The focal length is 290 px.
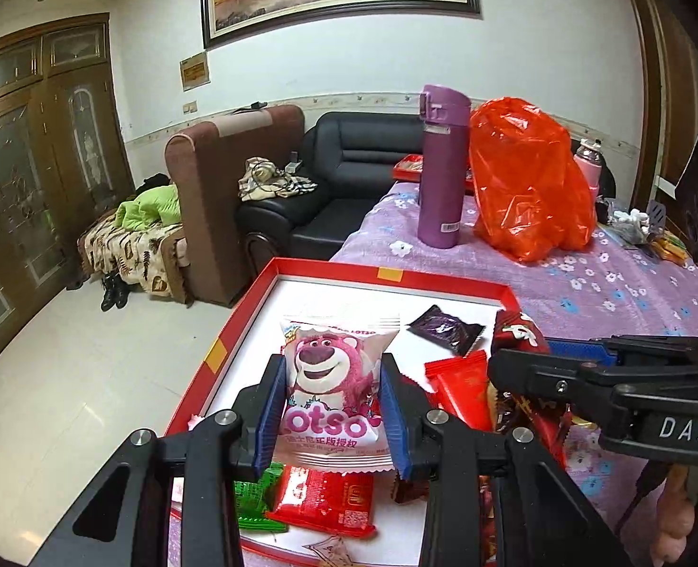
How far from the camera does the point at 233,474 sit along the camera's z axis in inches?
2.39

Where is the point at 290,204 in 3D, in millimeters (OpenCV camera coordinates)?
(-260, -356, 1259)

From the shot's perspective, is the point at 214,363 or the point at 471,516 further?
the point at 214,363

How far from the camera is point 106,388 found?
3.224 ft

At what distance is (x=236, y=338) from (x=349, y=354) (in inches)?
6.24

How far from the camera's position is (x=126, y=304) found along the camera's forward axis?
4.913ft

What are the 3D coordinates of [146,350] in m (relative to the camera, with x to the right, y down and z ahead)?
(-1.025, 0.344, 1.206)

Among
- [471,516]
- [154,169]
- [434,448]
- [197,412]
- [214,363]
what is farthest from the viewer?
[154,169]

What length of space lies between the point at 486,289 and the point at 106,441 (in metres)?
1.416

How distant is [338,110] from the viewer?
5.410 feet

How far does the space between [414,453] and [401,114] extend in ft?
6.020

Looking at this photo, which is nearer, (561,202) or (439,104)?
(439,104)

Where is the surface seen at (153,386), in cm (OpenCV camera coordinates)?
(-87.1, 46.7, 104.2)

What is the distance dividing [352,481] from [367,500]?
0.015 meters

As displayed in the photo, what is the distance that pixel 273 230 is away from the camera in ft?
4.177

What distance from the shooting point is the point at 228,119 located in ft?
3.589

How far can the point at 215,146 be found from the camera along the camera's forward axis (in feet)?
3.408

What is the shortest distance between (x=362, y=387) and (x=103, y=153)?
129.43 inches

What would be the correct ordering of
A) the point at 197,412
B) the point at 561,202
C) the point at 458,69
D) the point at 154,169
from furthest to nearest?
the point at 154,169 > the point at 458,69 > the point at 561,202 > the point at 197,412

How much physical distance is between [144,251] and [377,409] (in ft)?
5.659

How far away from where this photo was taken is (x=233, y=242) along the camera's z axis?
1330 millimetres

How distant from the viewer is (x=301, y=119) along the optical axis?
167.4 centimetres

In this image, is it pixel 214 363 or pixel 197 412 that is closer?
pixel 197 412
